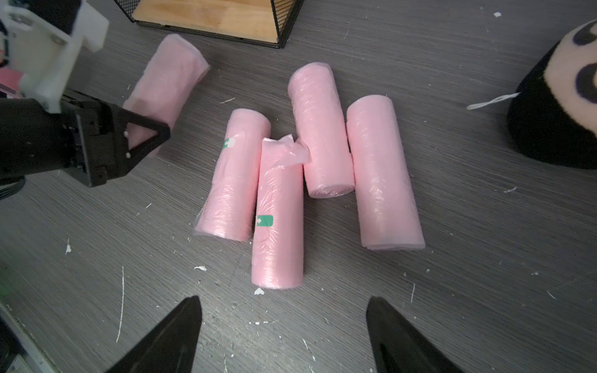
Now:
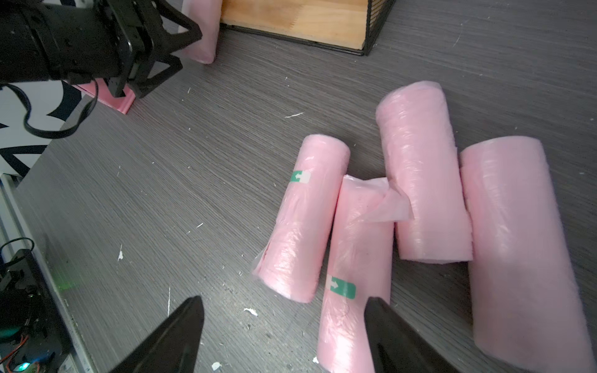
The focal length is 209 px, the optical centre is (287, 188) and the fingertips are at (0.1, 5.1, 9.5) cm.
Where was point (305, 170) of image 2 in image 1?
[231, 137]
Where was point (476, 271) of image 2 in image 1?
[357, 192]
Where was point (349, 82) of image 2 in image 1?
[270, 70]
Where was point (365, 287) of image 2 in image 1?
[281, 215]
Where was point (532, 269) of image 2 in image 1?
[388, 182]
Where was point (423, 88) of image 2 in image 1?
[315, 66]
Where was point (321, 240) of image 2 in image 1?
[249, 191]
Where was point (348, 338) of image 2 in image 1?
[269, 255]
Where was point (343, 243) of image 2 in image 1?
[263, 187]
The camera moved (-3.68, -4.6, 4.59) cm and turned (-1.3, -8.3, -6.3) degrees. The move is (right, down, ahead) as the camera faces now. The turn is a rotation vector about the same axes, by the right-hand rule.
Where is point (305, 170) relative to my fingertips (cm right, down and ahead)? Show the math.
In image 1: (231, 137)
Lens distortion: small, but non-square pixels can throw off triangulation
Depth by eye: about 18.5 cm
Right of the camera = (x - centre x) * depth / focal length = (305 - 287) * 18.5 / 209 = 1.6 cm
Down from the camera = (y - centre y) * depth / focal length = (170 - 188) * 18.5 / 209 = -1.6 cm
Offset = (right, down, depth) - fingertips = (1.6, -1.6, 18.5) - (0.1, 5.1, 9.5) = (1.5, -6.7, 9.0) cm
Would closing now pinch that exact spot? no
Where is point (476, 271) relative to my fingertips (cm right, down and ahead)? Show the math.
In image 1: (357, 192)
Lens distortion: small
With the camera's turn undone = (357, 192) rotated by (1.3, 8.3, 6.3) degrees = (392, 197)
Parallax in x = 392 - 476 = -84 px
Pixels from centre = 392 - 287 = 105 px
Depth = (focal length * move right - pixels from centre * move ahead) / parallax = (209 * (-3.68) - 105 * 4.59) / (-84) = (-769.12 - 481.95) / (-84) = -1251.07 / (-84) = 14.9 cm
Right of the camera: about 13.5 cm
Down from the camera: about 5.6 cm
Offset = (right, down, depth) - fingertips = (13.5, 5.6, 14.9) - (0.1, 5.1, 9.5) = (13.4, 0.5, 5.4) cm
Would closing now pinch that exact spot? no
